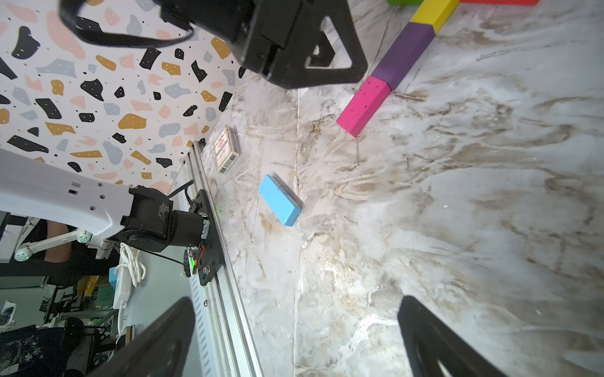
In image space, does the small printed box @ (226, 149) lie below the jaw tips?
No.

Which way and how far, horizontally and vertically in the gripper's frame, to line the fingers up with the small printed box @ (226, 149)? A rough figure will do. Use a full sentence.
The in-plane displacement from the gripper axis to the small printed box @ (226, 149) amounts to 15 cm to the left and 4 cm down.

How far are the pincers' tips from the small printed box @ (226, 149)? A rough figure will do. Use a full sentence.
Right now, the small printed box is 39 cm from the gripper tips.

